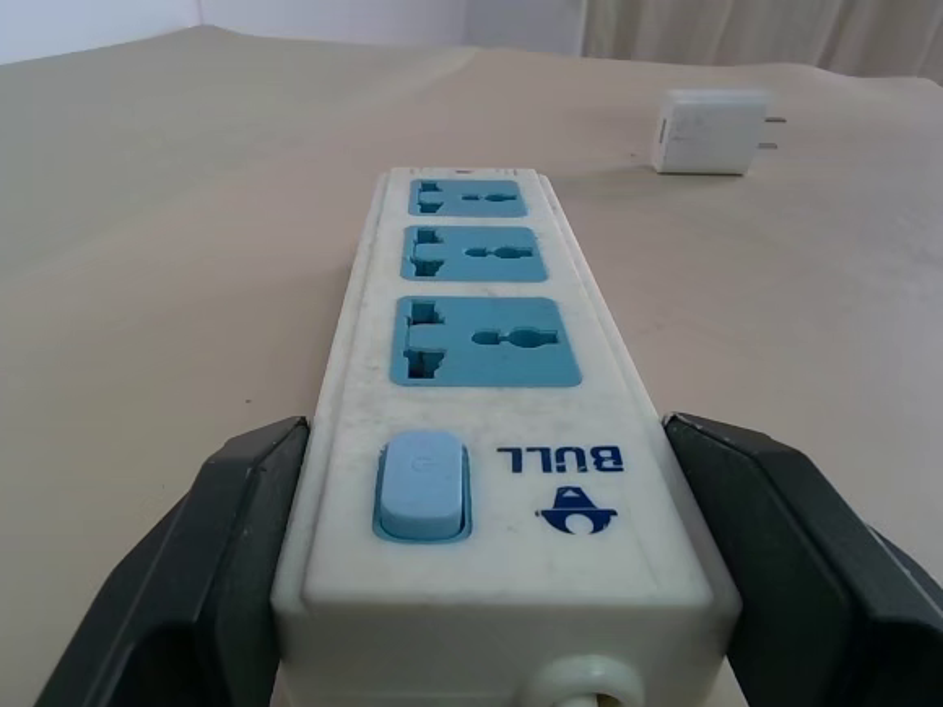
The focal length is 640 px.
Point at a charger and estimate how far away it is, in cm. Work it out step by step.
Position in the image: (708, 132)
Edge pixels: (659, 131), (763, 131)
Apparent span = 763 - 659 = 104 px
Physical span ≈ 4.8 cm
Depth = focal length · physical span / apparent span = 640 · 4.8 / 104 = 29.5 cm
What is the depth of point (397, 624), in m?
0.075
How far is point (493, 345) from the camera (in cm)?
12.7
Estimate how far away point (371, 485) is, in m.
0.088
